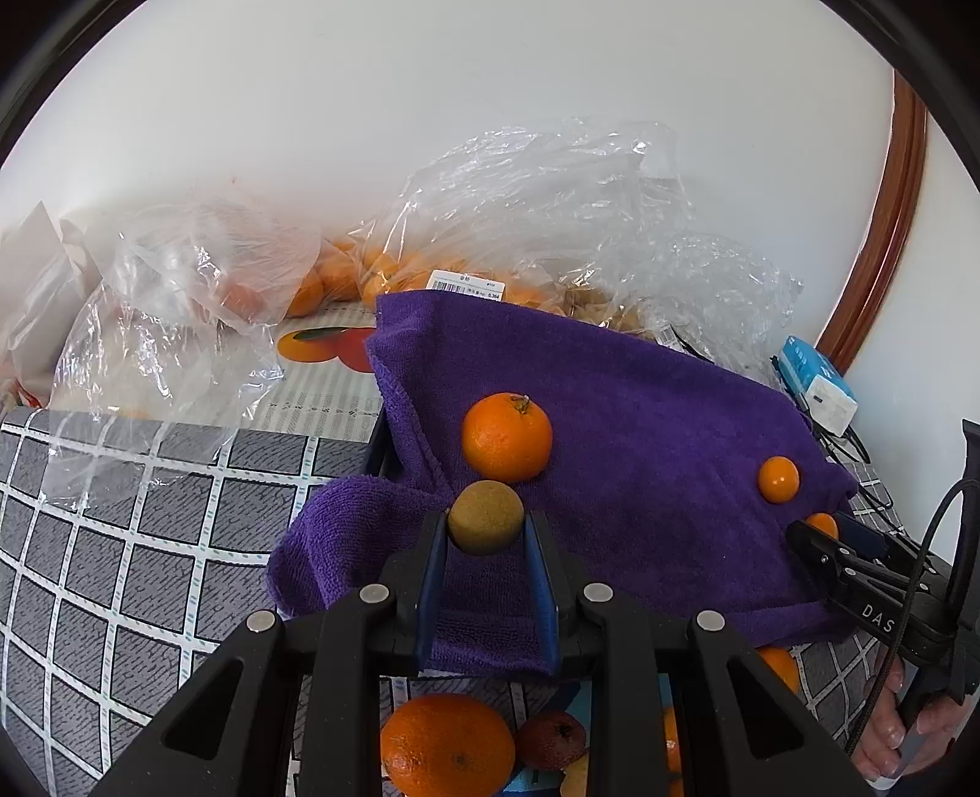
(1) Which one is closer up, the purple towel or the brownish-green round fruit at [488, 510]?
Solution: The brownish-green round fruit.
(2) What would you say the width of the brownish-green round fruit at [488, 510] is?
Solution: 0.9in.
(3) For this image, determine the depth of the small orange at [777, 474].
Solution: 7.7in.
